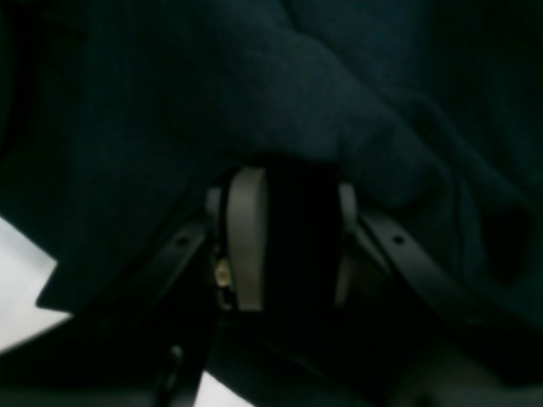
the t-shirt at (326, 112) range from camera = 12.2 centimeters.
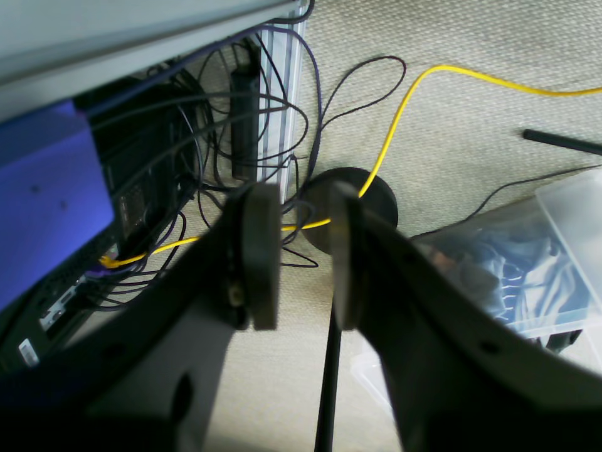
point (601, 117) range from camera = 58.4 centimeters.
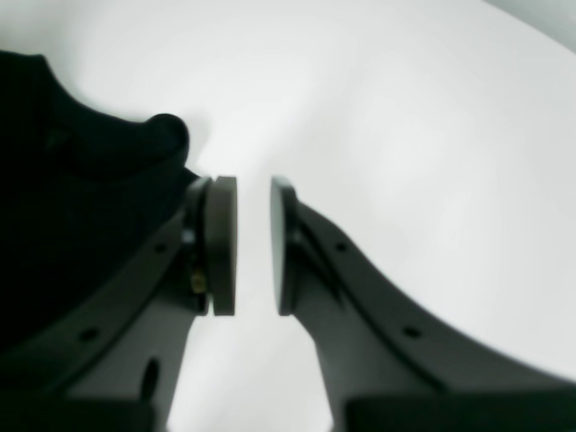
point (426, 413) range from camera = 4.1 centimeters.
